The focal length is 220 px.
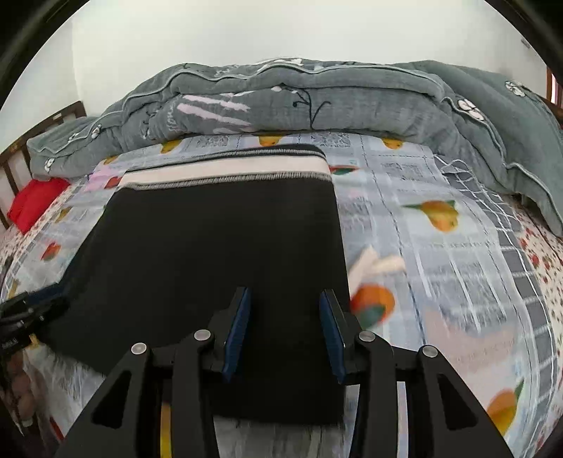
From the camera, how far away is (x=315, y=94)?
0.328 meters

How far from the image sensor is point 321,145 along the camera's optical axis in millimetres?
378

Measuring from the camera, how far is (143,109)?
1.404 ft

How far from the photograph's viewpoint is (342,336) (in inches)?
3.16

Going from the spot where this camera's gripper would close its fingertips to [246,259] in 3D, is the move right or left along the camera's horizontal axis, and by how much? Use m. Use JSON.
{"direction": "left", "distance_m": 0.027}

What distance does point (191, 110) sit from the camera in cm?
36.5

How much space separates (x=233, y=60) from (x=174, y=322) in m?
0.779

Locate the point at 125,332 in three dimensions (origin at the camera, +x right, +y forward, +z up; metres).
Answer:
(-0.119, 0.120, -0.069)

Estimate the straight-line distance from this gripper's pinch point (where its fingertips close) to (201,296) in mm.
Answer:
58

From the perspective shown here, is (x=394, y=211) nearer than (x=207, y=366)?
No

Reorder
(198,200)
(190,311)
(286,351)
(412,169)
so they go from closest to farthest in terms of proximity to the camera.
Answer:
(286,351), (190,311), (198,200), (412,169)

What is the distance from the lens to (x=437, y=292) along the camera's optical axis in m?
0.145

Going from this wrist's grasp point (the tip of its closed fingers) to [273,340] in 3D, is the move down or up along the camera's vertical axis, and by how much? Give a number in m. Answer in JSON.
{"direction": "down", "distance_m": 0.019}

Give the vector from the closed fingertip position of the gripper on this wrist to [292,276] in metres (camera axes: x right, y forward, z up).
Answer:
(0.004, 0.007, 0.014)

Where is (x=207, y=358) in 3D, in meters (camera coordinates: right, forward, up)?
(-0.028, 0.067, -0.043)

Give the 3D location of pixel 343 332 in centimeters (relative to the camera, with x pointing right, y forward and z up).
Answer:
(2.4, 8.3, -3.8)

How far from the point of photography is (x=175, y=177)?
8.90 inches

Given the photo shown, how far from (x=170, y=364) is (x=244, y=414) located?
5.5cm

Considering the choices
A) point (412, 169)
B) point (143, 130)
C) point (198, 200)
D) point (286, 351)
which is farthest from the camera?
point (143, 130)

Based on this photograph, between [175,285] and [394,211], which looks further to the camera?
[394,211]

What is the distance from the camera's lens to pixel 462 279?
0.147 metres

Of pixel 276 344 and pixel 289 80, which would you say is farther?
pixel 289 80

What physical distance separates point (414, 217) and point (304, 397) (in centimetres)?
21.0

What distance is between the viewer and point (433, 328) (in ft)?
0.405

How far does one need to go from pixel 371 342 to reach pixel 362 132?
0.407m

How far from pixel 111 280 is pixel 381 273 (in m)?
0.240

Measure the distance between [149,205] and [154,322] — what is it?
0.449 feet
